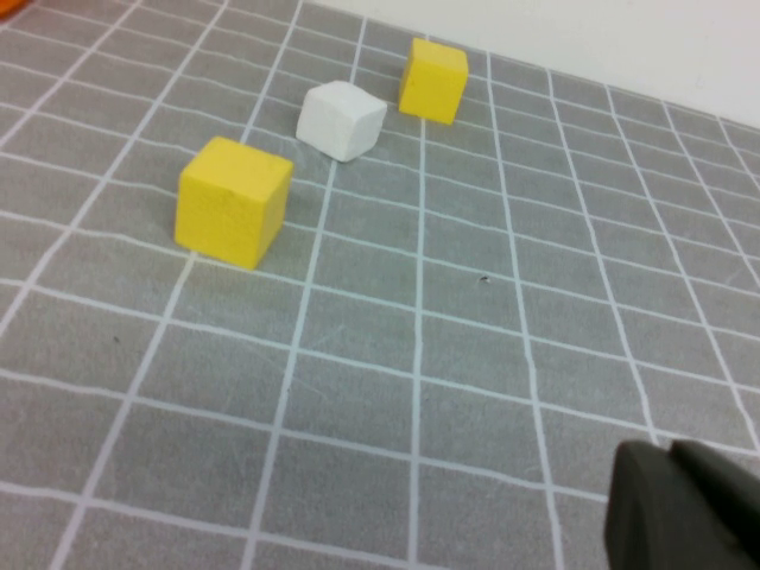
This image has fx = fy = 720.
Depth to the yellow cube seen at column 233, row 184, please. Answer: 0.278 m.
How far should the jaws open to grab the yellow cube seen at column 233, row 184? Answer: 0.046 m.
